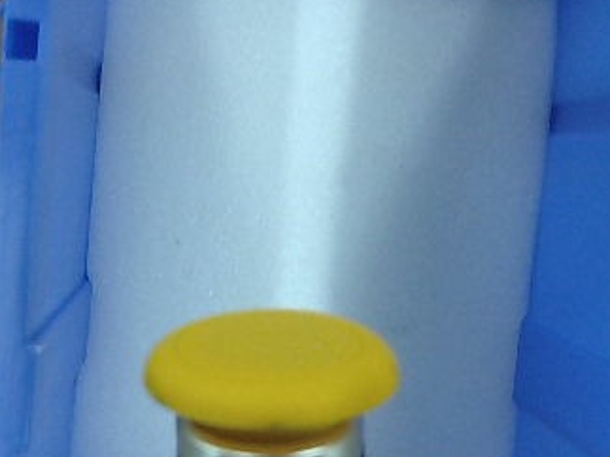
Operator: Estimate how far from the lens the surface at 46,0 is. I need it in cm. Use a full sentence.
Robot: The camera is separated from the surface at 46,0 by 22.1 centimetres.
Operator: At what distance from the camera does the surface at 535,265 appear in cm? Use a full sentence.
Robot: The surface at 535,265 lies at roughly 35.2 centimetres from the camera.
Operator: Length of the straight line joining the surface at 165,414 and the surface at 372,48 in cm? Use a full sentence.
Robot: The distance of the surface at 165,414 from the surface at 372,48 is about 16.3 centimetres.
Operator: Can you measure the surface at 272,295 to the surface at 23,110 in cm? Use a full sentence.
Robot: The segment joining the surface at 272,295 and the surface at 23,110 has a length of 14.7 centimetres.
